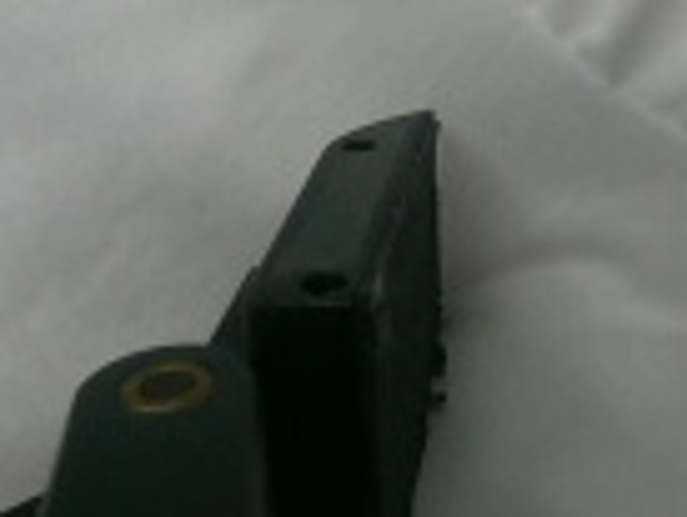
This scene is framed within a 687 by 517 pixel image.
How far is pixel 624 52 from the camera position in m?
0.136

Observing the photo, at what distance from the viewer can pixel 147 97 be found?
0.158 m

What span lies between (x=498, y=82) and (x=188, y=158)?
4.3 cm

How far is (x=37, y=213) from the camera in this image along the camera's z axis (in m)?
0.154

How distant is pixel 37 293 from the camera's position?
14.9 centimetres

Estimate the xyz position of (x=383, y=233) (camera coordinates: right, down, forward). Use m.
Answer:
(0.003, -0.002, 0.085)

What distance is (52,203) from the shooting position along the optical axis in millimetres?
154

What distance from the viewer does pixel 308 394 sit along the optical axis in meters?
0.079

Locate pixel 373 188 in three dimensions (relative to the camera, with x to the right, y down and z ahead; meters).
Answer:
(0.003, -0.006, 0.091)

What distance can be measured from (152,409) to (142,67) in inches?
3.78

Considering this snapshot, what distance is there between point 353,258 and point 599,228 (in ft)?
0.181

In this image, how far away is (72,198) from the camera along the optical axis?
0.153 meters

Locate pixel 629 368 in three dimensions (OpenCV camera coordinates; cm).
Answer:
(3.1, 1.2, 11.5)

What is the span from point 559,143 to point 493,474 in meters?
0.044

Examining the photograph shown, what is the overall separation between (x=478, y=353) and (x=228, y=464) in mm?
62

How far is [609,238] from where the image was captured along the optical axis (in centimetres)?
12.6

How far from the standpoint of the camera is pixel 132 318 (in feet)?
0.477
